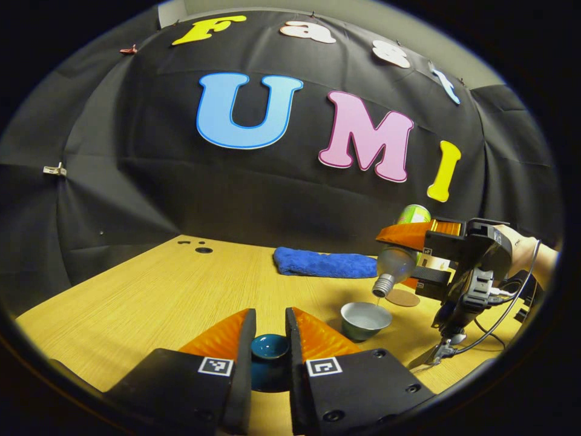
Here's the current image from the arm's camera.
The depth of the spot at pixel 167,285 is 11in.
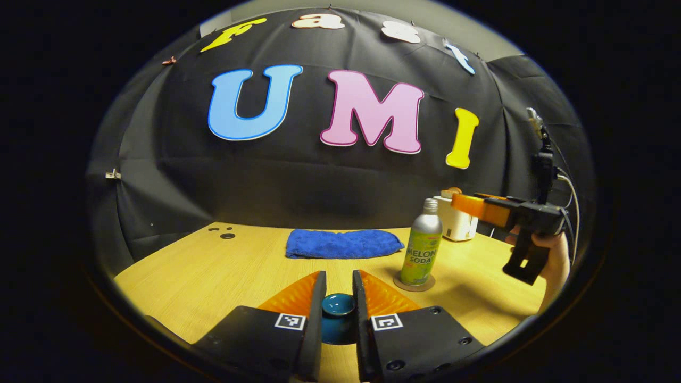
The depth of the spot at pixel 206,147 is 17in.
